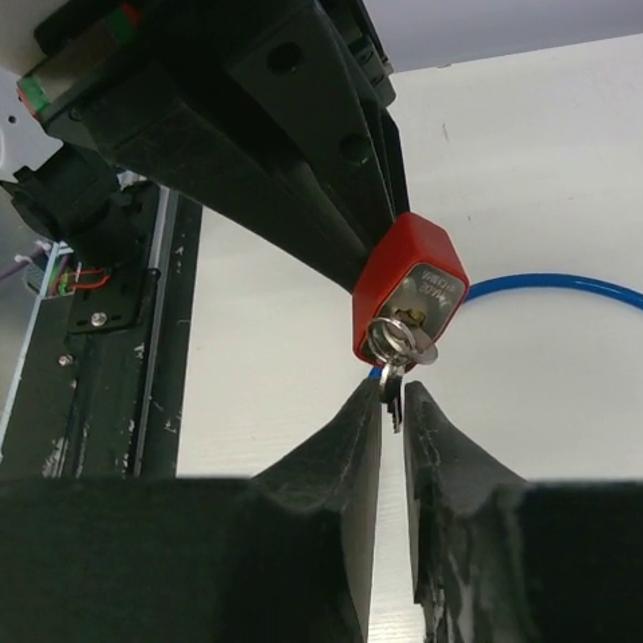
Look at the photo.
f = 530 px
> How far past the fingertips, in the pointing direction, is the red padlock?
9 mm
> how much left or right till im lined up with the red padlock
right 5 mm
